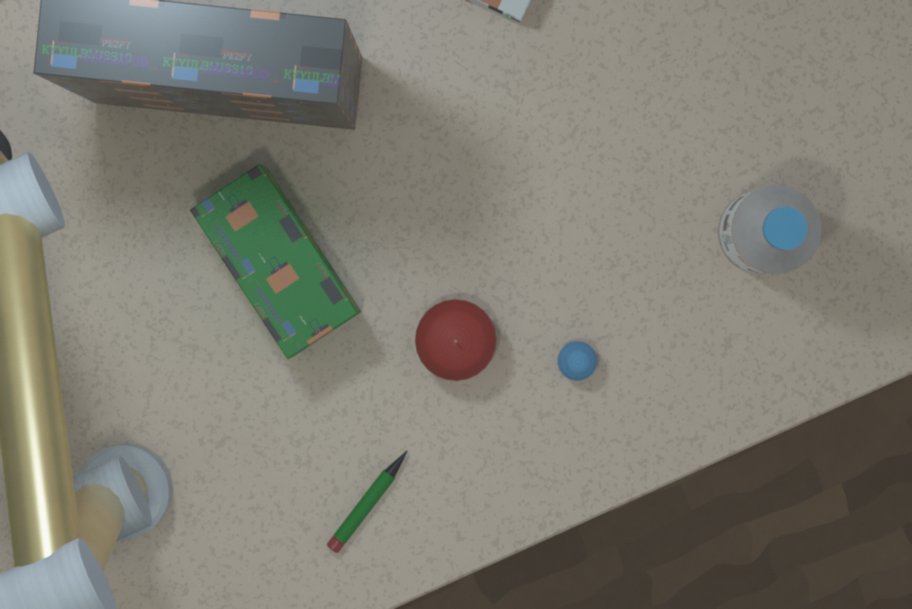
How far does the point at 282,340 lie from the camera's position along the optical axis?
1871 millimetres

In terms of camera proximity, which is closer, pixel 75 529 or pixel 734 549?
pixel 75 529

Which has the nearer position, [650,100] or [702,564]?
[650,100]

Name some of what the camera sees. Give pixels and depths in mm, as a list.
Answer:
- ball (577, 361): 1915 mm
- box (202, 59): 1657 mm

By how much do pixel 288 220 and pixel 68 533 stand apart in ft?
1.382

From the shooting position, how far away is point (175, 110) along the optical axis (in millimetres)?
1932

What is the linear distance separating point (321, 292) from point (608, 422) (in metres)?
0.247

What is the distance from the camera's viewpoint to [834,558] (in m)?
2.664

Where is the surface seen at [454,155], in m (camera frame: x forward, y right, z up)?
(1.943, -0.001, 0.113)

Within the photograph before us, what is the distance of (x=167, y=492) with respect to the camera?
1.915m

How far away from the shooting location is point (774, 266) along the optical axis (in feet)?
5.991

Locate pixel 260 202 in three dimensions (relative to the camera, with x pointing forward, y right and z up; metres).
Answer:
(1.870, -0.143, 0.074)

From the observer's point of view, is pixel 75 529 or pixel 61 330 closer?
pixel 75 529

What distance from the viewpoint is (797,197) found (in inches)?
71.86

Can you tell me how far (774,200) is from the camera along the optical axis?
181.5 cm

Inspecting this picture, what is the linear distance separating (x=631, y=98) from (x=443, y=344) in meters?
0.240

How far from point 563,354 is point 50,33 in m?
0.482

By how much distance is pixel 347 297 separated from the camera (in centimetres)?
187.1
